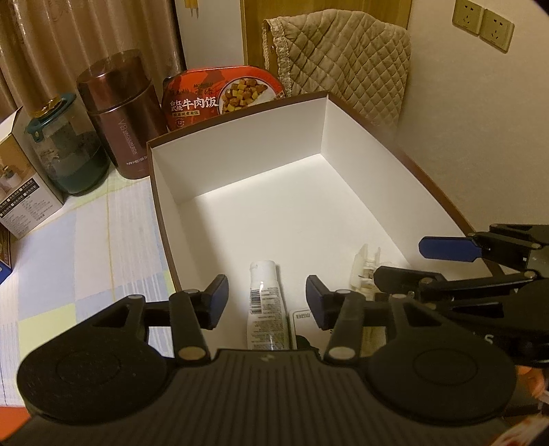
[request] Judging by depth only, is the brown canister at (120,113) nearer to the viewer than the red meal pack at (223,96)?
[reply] yes
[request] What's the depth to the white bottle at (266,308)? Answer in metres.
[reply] about 0.247 m
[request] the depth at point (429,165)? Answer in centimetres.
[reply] about 70.1 cm
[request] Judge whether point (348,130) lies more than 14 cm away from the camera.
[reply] yes
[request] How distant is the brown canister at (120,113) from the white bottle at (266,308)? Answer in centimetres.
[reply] about 32.0 cm
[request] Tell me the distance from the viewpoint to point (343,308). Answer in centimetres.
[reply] about 8.7 cm
